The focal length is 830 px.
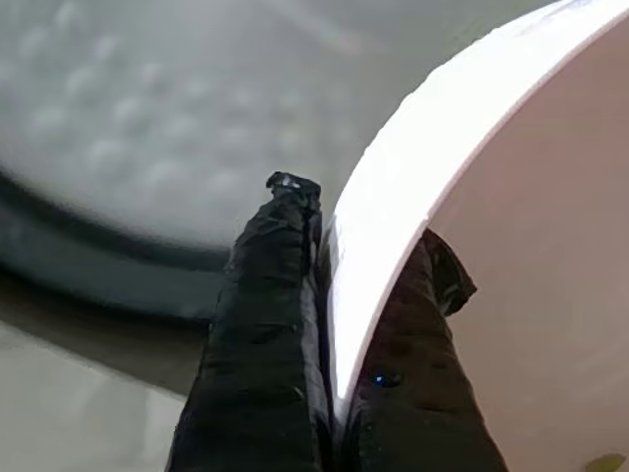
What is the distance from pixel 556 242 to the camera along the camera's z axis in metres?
0.176

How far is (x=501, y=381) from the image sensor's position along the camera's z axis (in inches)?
7.40

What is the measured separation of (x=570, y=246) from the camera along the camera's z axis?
0.177 metres

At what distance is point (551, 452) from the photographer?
0.196 metres

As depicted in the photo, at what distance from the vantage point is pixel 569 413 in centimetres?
19.5

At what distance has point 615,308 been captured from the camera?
7.34 inches
